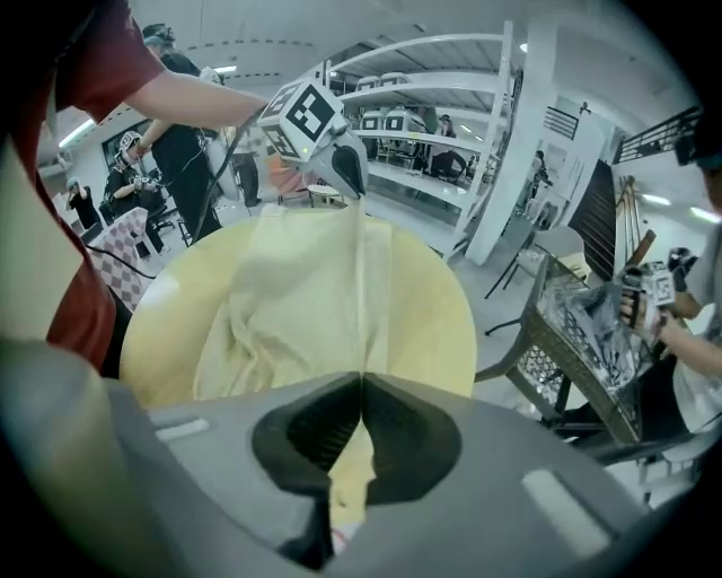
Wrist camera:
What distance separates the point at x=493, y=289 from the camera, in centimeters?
The point at x=493, y=289 sits about 121.8 cm away.
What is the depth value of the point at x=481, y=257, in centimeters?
I'd estimate 159.7 cm.
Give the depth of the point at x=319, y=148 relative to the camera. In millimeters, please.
197 mm or so.
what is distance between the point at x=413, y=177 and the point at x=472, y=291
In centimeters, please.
Just about 122.6 cm.
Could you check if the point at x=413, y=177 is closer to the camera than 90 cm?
no
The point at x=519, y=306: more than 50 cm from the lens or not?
yes
